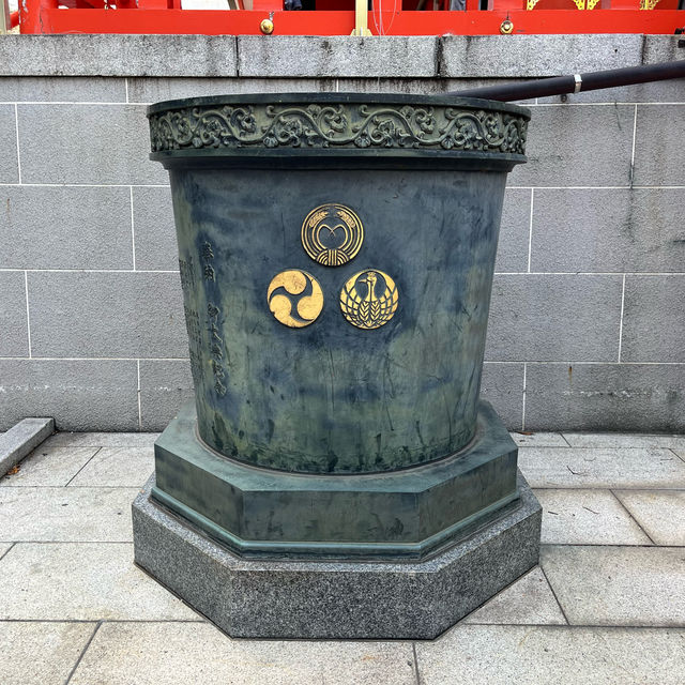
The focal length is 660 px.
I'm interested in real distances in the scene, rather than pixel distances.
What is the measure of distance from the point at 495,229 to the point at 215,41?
2.68 meters

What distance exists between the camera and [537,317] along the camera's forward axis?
4.84 metres

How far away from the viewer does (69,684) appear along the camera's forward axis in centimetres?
232

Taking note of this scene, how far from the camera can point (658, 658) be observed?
8.03 feet

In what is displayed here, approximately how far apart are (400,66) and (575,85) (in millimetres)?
1153

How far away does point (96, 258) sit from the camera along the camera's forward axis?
187 inches

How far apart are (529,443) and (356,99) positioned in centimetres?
319

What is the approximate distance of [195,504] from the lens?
282 centimetres

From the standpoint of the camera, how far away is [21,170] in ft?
15.3

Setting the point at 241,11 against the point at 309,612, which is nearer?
the point at 309,612

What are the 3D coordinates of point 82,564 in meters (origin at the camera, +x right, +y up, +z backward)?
(-1.22, -1.04, -3.10)

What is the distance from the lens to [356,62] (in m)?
4.47

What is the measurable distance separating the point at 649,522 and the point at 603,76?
106 inches

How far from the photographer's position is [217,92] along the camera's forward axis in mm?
4562

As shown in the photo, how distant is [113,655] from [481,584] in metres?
1.46

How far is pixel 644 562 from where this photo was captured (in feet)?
10.2

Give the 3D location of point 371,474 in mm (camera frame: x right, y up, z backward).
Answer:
(119, -534, -2666)

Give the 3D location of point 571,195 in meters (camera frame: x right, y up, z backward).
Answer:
(1.62, 1.04, -4.68)

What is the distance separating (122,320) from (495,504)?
10.3ft

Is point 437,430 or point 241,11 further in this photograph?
point 241,11

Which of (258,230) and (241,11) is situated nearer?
(258,230)
